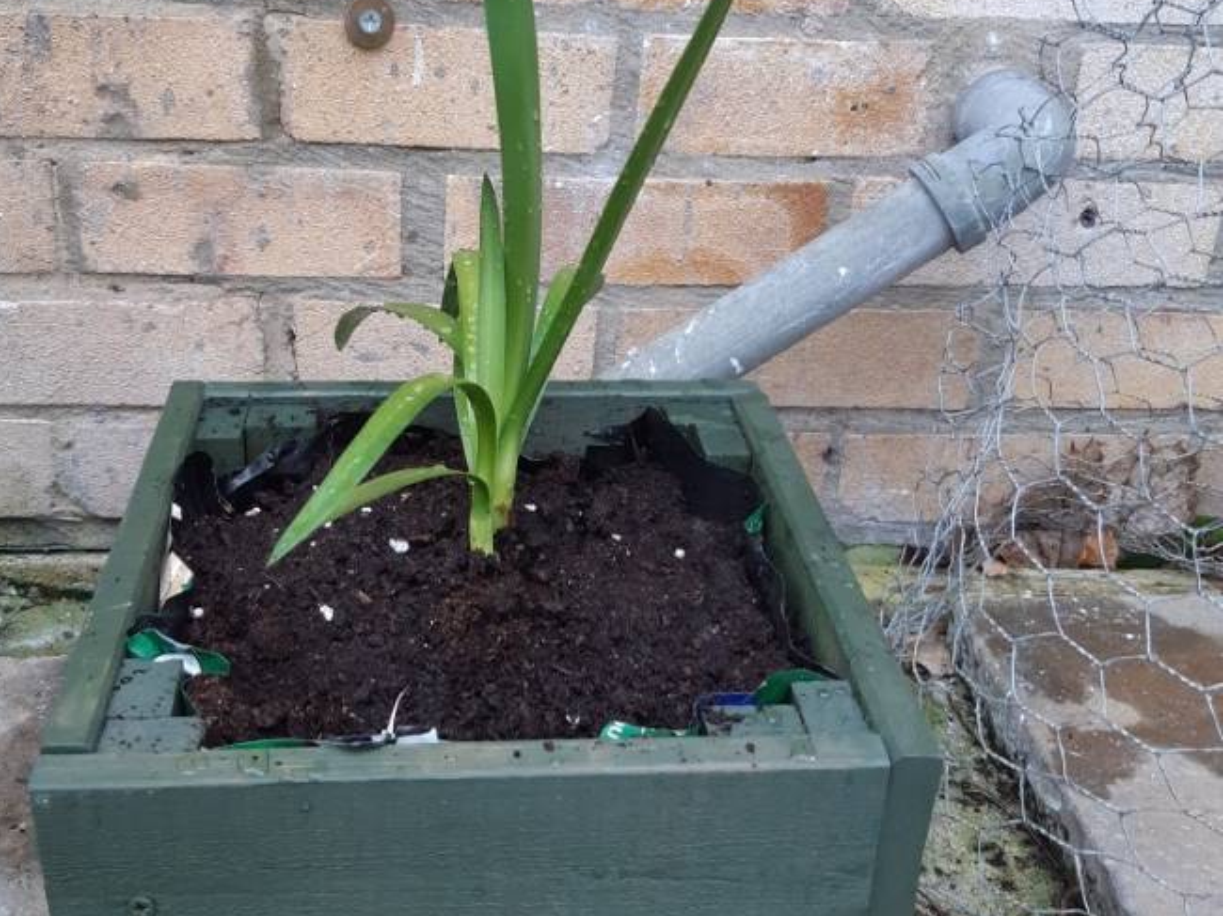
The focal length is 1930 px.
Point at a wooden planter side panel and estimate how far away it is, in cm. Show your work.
Location: (125, 580)
Opposite edges: (64, 749), (192, 384)
Apparent size = √((192 - 64)² + (749 - 384)²) = 387 px
Actual size ≈ 15.2 cm
Depth = focal length · actual size / apparent size = 1930 · 15.2 / 387 = 75.8 cm
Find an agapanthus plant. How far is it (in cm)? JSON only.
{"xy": [510, 224], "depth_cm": 76.6}
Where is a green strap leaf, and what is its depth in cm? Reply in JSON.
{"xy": [507, 47], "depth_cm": 73.9}
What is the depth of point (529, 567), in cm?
81.2
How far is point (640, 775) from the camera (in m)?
0.67
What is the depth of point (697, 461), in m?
0.86
